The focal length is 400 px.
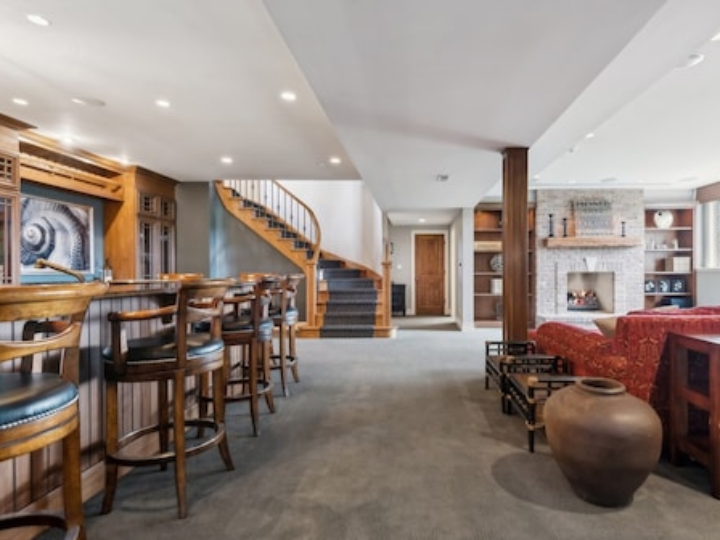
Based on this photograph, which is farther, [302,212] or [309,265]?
[302,212]

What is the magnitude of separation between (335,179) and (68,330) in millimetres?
5780

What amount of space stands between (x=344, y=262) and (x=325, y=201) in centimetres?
153

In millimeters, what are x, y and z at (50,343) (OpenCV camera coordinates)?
(-848, 207, 1268)

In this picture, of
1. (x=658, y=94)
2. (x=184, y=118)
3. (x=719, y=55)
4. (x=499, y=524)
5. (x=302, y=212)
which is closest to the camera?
(x=499, y=524)

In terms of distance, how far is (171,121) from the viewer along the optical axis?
4530mm

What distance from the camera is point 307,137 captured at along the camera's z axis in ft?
15.8

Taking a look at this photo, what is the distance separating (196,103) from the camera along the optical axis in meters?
4.01

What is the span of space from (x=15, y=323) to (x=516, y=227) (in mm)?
3440

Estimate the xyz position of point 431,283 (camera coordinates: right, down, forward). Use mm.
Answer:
(1993, 368, 10598)

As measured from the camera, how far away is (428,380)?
4.05 metres

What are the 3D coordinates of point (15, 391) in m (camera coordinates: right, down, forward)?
(-0.91, 0.33, 1.23)

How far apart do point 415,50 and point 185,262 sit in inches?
248

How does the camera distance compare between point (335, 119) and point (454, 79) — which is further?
point (335, 119)

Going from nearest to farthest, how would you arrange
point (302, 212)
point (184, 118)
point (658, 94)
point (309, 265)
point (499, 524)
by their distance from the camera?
1. point (499, 524)
2. point (658, 94)
3. point (184, 118)
4. point (309, 265)
5. point (302, 212)

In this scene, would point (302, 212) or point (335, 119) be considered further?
point (302, 212)

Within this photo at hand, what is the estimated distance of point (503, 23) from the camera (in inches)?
75.9

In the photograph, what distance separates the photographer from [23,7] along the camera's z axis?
2671 millimetres

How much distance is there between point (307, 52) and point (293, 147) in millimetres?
2952

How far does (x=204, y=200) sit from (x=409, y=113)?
534 centimetres

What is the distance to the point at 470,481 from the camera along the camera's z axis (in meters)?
2.02

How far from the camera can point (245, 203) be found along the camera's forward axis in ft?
27.5

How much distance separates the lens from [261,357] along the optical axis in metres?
3.57
